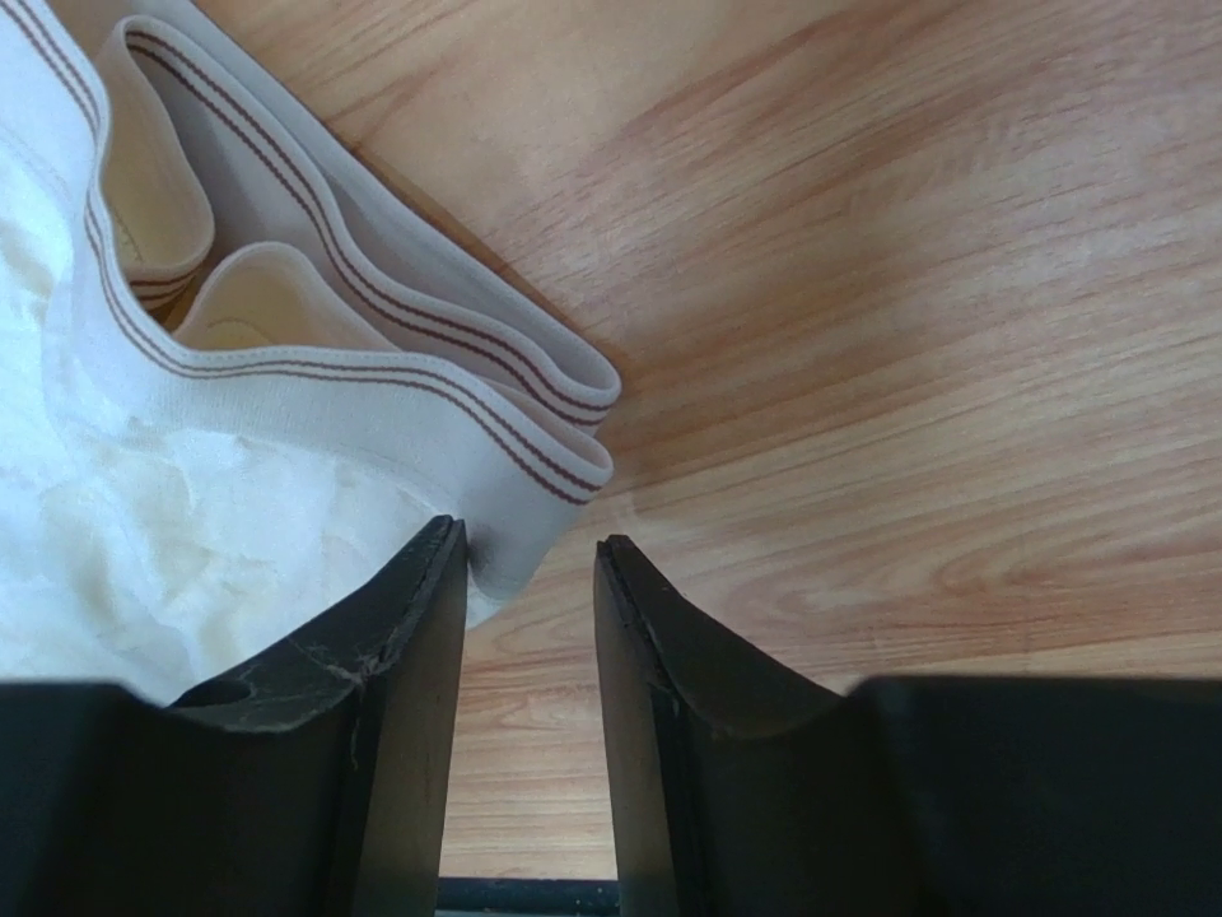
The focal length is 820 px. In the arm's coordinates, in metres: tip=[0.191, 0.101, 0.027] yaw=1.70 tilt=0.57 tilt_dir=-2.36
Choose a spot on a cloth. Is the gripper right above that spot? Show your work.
Cloth: pixel (115, 492)
Where the gripper would land: (528, 549)
Gap right in the picture ≈ -0.113 m
Gap up in the picture ≈ -0.014 m (measured parallel to the ground, though from here the point appears above the landing spot)
Picture right, in the arm's axes = (cos(yaw), sin(yaw)) = (cos(1.70), sin(1.70)) = (-0.129, 0.992)
Picture up, in the arm's axes = (-sin(yaw), cos(yaw)) = (-0.992, -0.129)
Move = gap right * picture right + gap up * picture up = -0.113 * (-0.129, 0.992) + (-0.014) * (-0.992, -0.129) = (0.028, -0.110) m
New position = tip + move = (0.191, 0.101) + (0.028, -0.110) = (0.219, -0.009) m
Distance to move = sqrt(0.028^2 + (-0.110)^2) = 0.114 m
Lined up (within 0.02 m)? 0.114 >= 0.02, so no
